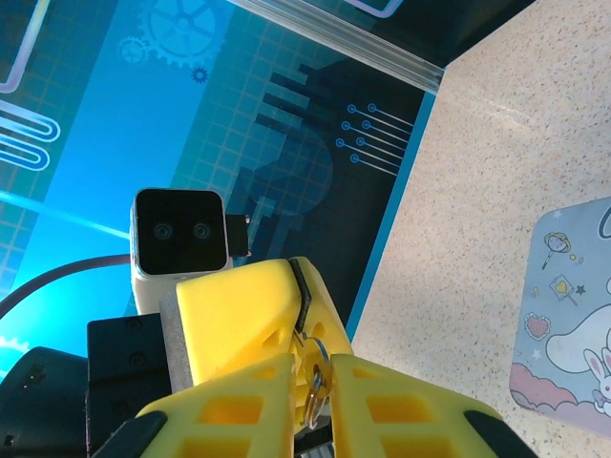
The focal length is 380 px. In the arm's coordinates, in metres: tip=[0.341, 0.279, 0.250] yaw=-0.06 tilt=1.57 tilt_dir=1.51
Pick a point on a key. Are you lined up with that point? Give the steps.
Key: pixel (317, 363)
Where the gripper would land if it went straight down: (312, 371)
Gap right in the image ≈ -0.001 m
Gap up in the image ≈ 0.005 m
Image right, in the arm's axes = (cos(yaw), sin(yaw)) = (cos(-0.06), sin(-0.06)) = (0.998, -0.060)
Image up, in the arm's axes = (-sin(yaw), cos(yaw)) = (0.060, 0.998)
Move = gap right · image right + gap up · image up = -0.001 · (0.998, -0.060) + 0.005 · (0.060, 0.998) = (-0.001, 0.005) m
New position = tip + move = (0.341, 0.279) + (-0.001, 0.005) = (0.340, 0.284) m
Length of the move = √((-0.001)² + 0.005²) = 0.005 m
Lined up (within 0.02 m)? 0.005 < 0.02, so yes
